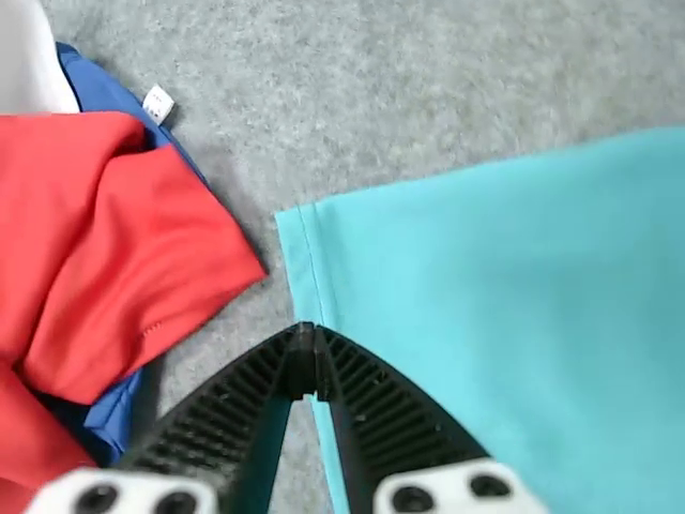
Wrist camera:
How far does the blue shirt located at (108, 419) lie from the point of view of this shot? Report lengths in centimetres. Depth: 21.1 cm.
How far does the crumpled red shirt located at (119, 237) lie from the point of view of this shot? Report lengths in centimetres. Depth: 21.4 cm.
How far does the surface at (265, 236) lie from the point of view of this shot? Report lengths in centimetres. Depth: 22.8 cm.
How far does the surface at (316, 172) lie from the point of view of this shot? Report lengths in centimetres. Depth: 22.8 cm.
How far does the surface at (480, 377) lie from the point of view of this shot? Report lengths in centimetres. Depth: 20.2 cm.
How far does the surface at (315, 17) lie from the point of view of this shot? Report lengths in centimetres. Depth: 23.9 cm.
